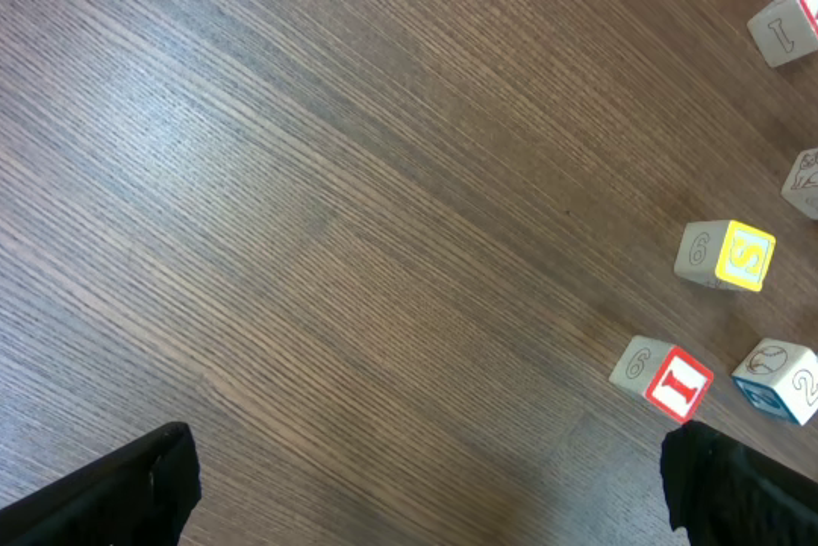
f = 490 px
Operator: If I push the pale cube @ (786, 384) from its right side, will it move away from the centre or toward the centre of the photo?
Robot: toward the centre
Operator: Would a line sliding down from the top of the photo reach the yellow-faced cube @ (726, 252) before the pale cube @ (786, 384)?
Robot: yes
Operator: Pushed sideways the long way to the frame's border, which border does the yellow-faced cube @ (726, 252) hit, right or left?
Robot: left
